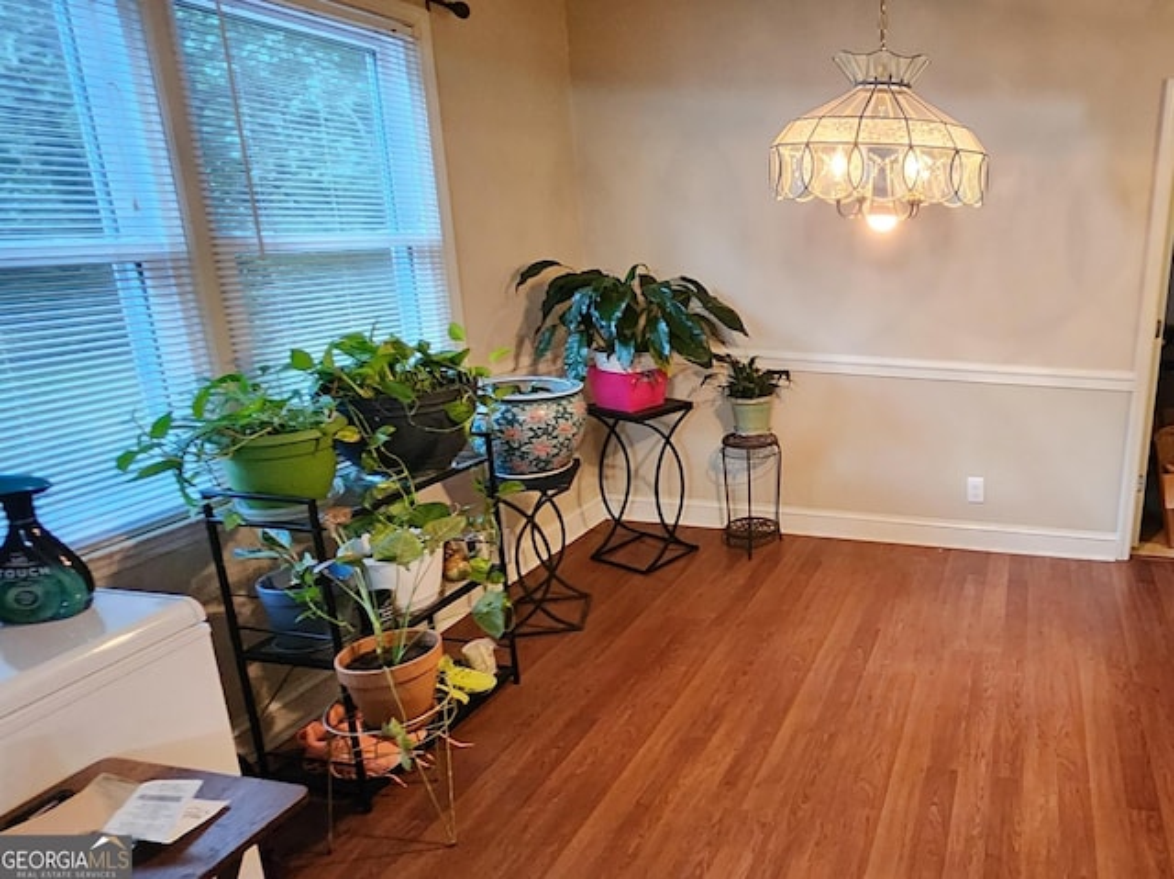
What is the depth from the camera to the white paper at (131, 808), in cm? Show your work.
Edge pixels: (6, 832), (229, 802)
Real span parallel to the image plane ~ 31.1 cm
Span in pixels = sqrt((229 - 6)**2 + (832 - 802)**2) = 225 px
Focal length ~ 840 px
Depth = focal length * real span / span in pixels = 840 * 31.1 / 225 = 116.1 cm
